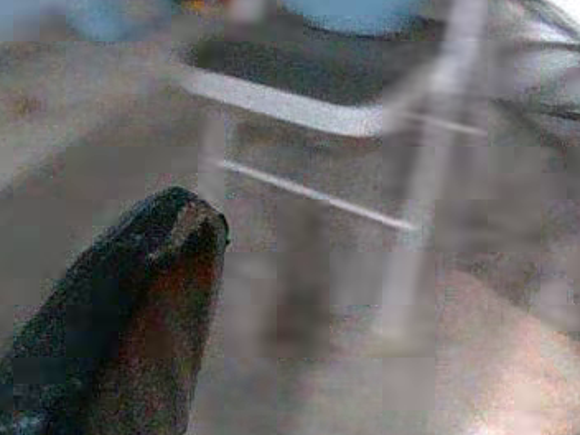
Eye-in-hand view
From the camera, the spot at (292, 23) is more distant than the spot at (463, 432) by 148 millimeters.
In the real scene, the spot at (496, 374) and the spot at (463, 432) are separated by 116 millimeters, point to point.
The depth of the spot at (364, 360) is 1036 millimeters.
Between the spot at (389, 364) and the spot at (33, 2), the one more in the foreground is the spot at (33, 2).
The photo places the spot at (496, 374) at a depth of 988 millimeters.
